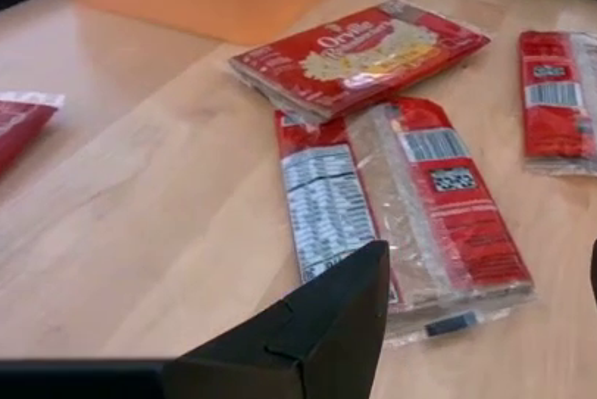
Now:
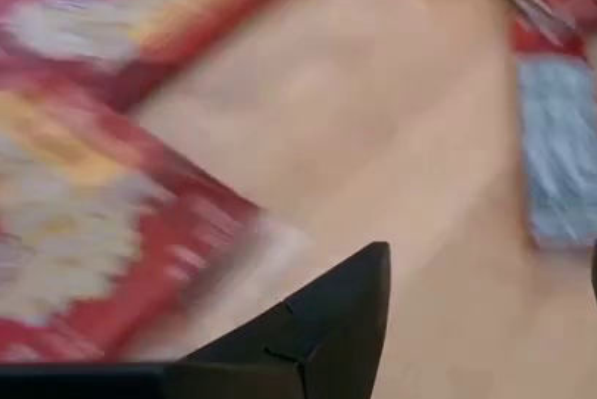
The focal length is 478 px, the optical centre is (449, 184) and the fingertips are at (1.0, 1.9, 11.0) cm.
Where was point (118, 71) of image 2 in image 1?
out of view
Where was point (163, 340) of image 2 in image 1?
out of view
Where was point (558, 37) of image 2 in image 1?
[314, 127]
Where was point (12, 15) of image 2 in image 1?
out of view
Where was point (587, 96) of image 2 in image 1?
[347, 175]
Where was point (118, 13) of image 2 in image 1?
out of view
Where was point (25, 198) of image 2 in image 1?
out of view
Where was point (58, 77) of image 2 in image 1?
out of view
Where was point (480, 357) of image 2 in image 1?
out of view
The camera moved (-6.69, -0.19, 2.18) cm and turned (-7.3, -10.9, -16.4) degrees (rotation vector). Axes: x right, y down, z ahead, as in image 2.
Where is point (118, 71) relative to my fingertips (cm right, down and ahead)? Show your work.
In image 1: out of view, so can't triangulate
Depth by eye ~ 20.5 cm
Right of the camera ~ -14.4 cm
Down from the camera ~ -4.9 cm
From the fingertips = (right, down, depth) - fingertips = (-14.4, -4.9, 20.5) - (1.0, 1.9, 11.0) = (-15.4, -6.8, 9.5) cm
Between the fingers? no
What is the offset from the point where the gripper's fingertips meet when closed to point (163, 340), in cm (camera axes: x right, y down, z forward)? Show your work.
In image 1: out of view, so can't triangulate
Depth by eye ~ 15.2 cm
Right of the camera = (x - centre x) * depth / focal length = (163 - 449) * 15.2 / 478 = -9.1 cm
Down from the camera = (y - centre y) * depth / focal length = (340 - 184) * 15.2 / 478 = 5.0 cm
From the fingertips = (right, down, depth) - fingertips = (-9.1, 5.0, 15.2) - (1.0, 1.9, 11.0) = (-10.1, 3.1, 4.2) cm
Between the fingers? no
